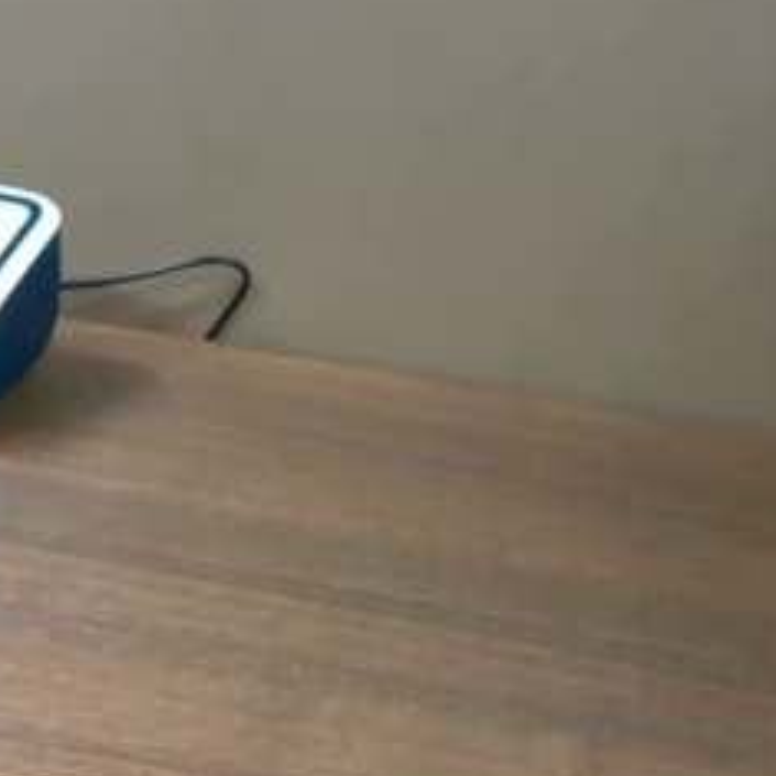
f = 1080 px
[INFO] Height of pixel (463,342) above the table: 2cm
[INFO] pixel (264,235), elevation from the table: 7cm
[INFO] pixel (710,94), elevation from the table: 18cm
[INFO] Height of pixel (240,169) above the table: 10cm
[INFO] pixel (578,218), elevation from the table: 11cm
